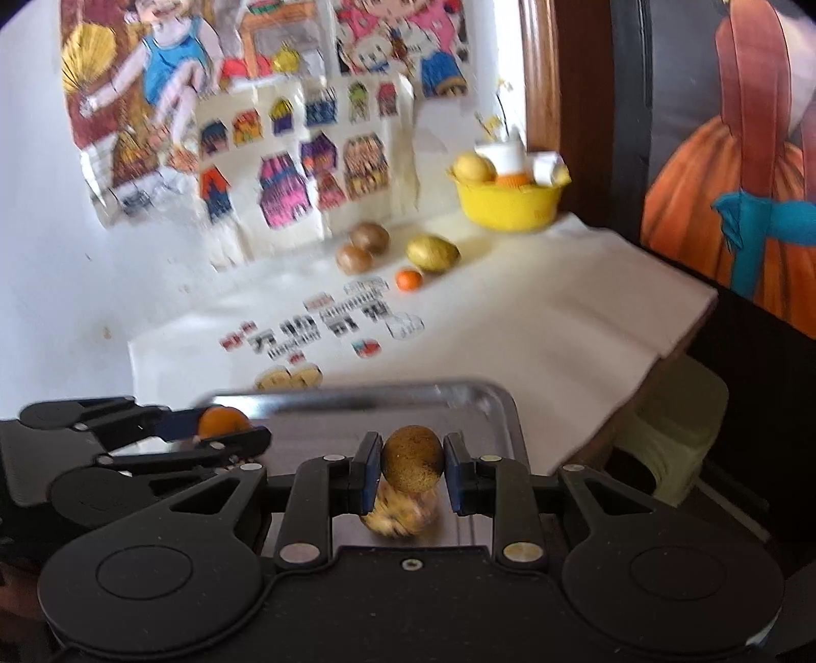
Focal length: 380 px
Looking at the picture, what's the actual width of the yellow fruit @ x=429, y=252? ~0.069 m
The orange fruit @ x=219, y=419 and the yellow bowl @ x=525, y=208: distance? ~0.533 m
For this image, determine the depth of the yellow fruit @ x=429, y=252. ~0.500 m
